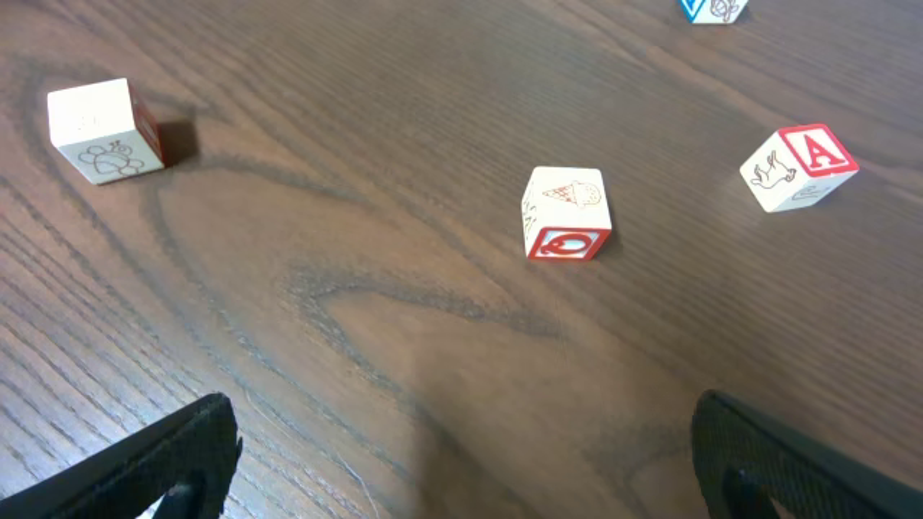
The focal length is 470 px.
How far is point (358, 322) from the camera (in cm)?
19.1
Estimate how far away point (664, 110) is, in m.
0.264
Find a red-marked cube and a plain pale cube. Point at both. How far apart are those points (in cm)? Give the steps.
Red-marked cube: at (567, 214), depth ≈ 19.0 cm
Plain pale cube: at (106, 130), depth ≈ 19.0 cm
Gap across the image ≈ 19.2 cm
Depth gap = 19.0 - 19.0 = 0.0 cm
Total distance = sqrt(gap across the image^2 + depth gap^2) = sqrt(19.2^2 + 0.0^2) = 19.2 cm
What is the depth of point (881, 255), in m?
0.230
